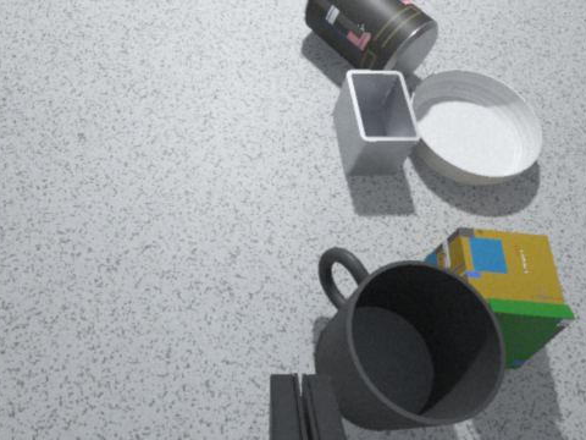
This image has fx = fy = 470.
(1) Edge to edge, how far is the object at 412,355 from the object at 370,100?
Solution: 10 centimeters.
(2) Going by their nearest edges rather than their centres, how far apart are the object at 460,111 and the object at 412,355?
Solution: 13 centimeters.
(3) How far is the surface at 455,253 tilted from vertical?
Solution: 0 degrees.
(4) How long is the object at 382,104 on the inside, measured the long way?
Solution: 7 centimeters.
